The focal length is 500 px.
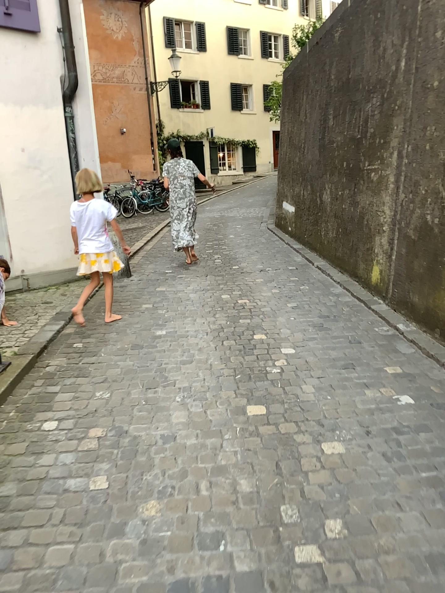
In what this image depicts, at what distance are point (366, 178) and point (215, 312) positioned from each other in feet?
6.72

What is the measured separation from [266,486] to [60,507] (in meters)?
0.87

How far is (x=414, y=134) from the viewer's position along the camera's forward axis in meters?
3.96

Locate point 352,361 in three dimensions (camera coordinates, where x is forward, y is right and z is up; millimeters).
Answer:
(3375, 878, -454)

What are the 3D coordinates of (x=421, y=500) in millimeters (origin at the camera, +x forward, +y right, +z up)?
(2035, 815, -845)

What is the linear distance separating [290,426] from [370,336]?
4.98 feet

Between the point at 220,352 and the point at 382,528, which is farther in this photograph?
the point at 220,352

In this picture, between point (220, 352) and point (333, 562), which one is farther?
point (220, 352)

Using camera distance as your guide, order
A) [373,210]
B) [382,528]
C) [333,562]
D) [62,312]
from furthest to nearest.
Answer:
[373,210] > [62,312] > [382,528] > [333,562]

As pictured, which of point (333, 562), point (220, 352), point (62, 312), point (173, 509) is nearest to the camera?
point (333, 562)

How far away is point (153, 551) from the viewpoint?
1811 mm

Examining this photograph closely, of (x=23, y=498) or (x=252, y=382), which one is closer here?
(x=23, y=498)

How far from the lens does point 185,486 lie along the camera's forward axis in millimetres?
2156

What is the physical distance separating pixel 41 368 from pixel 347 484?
2.16 metres

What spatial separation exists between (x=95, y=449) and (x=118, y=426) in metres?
0.22

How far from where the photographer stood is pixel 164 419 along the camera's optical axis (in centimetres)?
270

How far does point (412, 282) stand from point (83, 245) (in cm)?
268

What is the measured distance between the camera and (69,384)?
311 cm

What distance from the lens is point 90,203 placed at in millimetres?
4051

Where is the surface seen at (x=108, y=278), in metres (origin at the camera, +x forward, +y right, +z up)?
(4.19, -0.97, 0.14)

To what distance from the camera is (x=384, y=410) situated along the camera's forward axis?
2.73 metres

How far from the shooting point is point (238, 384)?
3.08 metres

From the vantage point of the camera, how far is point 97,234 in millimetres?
4090
